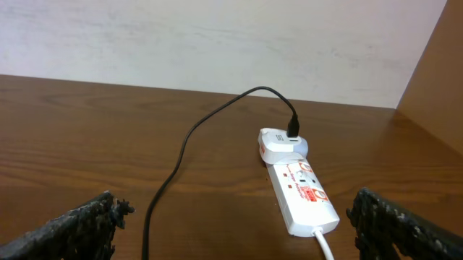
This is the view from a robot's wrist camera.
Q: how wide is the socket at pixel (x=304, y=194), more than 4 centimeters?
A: yes
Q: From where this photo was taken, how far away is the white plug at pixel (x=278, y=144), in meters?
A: Close to 0.347 meters.
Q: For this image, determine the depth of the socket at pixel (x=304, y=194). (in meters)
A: That's 0.304 meters.
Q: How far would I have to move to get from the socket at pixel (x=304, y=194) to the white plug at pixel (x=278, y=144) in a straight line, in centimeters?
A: I'd say 7.9 centimeters.
